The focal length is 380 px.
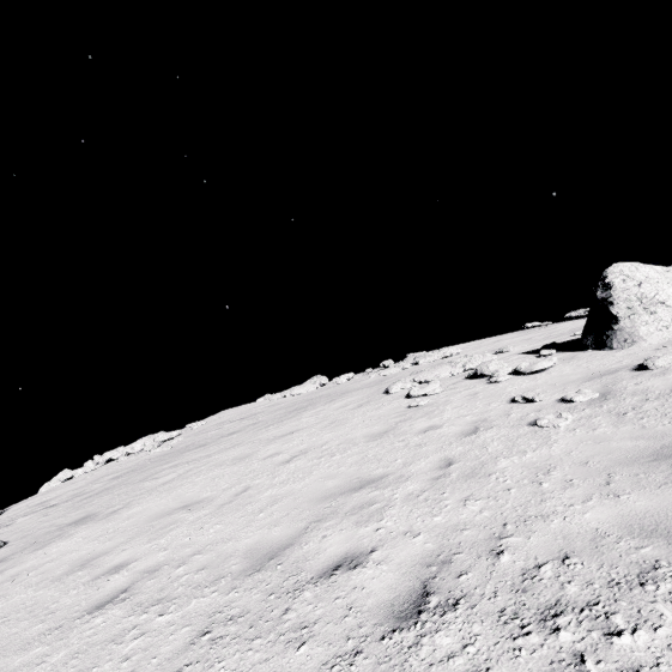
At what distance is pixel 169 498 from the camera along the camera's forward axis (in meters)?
8.95

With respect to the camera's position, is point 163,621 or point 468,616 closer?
point 468,616

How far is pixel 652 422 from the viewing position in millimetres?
4845

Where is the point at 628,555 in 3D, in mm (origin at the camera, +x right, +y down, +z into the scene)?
(2124, 1596, 2755)

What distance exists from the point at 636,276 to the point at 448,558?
9.50 metres

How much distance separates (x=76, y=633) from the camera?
4.41m

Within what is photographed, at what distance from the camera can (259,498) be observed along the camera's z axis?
272 inches

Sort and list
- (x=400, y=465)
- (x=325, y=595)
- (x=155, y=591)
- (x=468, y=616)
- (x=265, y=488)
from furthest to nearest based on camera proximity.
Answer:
(x=265, y=488)
(x=400, y=465)
(x=155, y=591)
(x=325, y=595)
(x=468, y=616)

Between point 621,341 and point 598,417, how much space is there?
17.3ft

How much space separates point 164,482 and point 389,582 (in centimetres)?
928

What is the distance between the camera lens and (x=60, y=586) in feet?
19.7

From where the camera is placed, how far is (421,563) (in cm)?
353

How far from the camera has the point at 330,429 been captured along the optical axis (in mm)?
10569

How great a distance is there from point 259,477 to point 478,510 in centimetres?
536

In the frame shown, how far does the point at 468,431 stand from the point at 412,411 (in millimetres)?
2859

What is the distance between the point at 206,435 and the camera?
57.8 feet

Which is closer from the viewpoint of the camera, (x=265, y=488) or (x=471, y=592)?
(x=471, y=592)

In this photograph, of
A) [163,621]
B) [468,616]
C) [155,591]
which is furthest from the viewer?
[155,591]

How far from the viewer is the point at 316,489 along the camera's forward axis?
6458mm

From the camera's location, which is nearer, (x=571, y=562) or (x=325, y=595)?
(x=571, y=562)

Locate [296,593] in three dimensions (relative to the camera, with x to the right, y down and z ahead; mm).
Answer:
(-374, 2479, 3719)

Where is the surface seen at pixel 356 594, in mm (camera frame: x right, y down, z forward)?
(184, 2284, 3400)

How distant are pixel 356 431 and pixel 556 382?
461 centimetres
